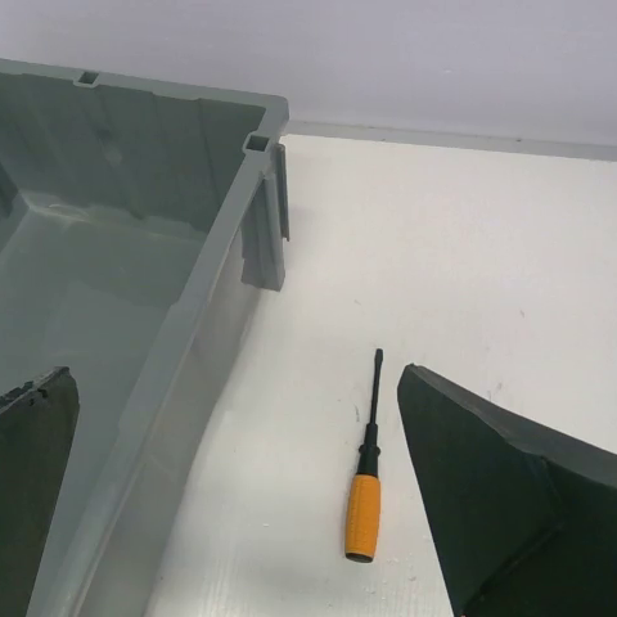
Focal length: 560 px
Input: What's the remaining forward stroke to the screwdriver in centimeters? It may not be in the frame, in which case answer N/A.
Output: 6.4 cm ahead.
